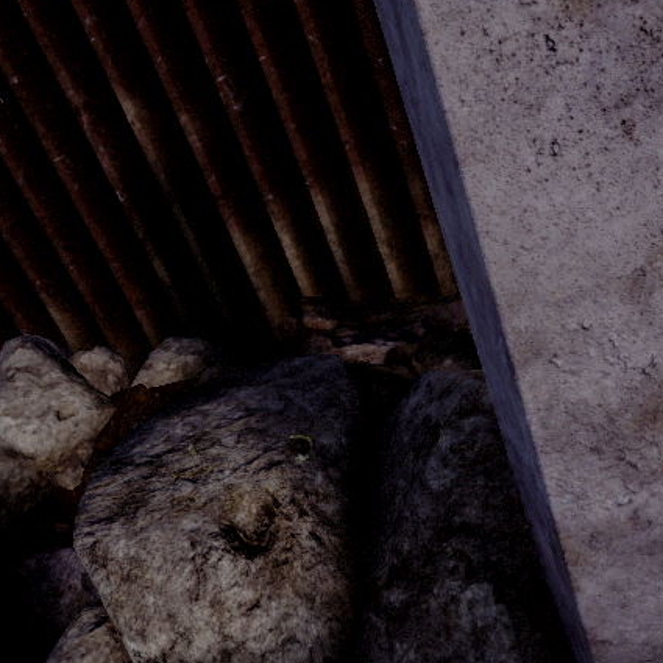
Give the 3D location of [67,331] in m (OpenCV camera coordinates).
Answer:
(-3.29, 0.03, 6.17)

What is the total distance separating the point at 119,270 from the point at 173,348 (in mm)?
1516

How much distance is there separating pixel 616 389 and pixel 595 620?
0.70m

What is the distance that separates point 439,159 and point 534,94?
0.28 meters

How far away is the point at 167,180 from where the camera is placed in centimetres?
558

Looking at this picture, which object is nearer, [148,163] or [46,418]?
[46,418]

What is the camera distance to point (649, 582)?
1257 millimetres

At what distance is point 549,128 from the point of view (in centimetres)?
96

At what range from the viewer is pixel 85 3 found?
5.13m

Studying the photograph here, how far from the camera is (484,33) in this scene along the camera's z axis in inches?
36.1

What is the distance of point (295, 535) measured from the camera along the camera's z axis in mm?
2594

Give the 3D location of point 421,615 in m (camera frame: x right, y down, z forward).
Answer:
(0.43, 1.35, 2.24)

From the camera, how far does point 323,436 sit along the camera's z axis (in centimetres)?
319

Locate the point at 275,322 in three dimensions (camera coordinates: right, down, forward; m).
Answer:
(-0.68, -0.08, 6.00)

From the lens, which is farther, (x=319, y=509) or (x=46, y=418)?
(x=46, y=418)

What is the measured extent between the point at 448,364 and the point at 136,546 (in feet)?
9.56

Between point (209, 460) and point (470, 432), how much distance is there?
1535 mm

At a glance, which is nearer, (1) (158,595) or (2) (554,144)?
(2) (554,144)

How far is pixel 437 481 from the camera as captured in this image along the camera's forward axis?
8.27 ft

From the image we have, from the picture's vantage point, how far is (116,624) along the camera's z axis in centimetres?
231

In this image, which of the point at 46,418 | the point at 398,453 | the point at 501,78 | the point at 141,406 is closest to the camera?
the point at 501,78

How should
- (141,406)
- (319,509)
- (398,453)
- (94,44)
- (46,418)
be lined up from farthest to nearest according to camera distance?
(94,44)
(141,406)
(46,418)
(398,453)
(319,509)

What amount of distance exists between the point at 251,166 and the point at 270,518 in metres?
4.03
